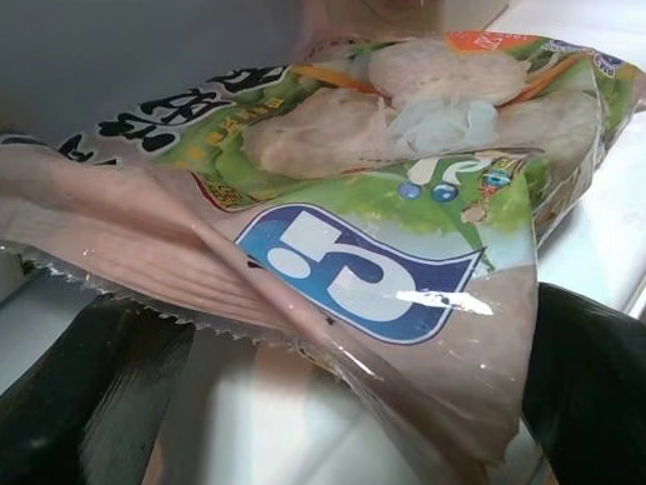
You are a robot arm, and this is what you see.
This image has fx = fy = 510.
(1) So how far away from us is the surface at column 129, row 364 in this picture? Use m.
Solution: 0.068 metres
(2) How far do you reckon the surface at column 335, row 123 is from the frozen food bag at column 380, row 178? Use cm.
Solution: 4.8 centimetres
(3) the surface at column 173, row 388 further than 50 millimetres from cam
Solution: Yes
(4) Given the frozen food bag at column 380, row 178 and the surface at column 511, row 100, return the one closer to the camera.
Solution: The frozen food bag at column 380, row 178
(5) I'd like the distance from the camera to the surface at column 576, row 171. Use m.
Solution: 0.109 metres
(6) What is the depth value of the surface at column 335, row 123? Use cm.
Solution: 13.8 centimetres
